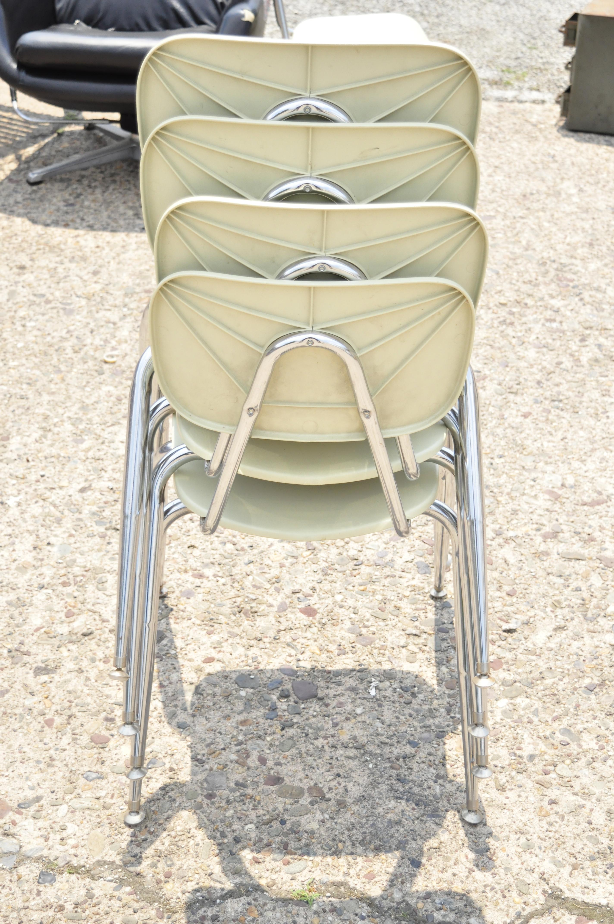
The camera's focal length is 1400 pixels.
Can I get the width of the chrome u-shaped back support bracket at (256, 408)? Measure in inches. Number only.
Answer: 10.1
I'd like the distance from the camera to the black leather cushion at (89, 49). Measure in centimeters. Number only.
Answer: 338.9
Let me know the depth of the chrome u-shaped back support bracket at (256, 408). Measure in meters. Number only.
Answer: 1.554
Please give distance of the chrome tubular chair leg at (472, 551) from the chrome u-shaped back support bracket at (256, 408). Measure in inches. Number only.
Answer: 14.8
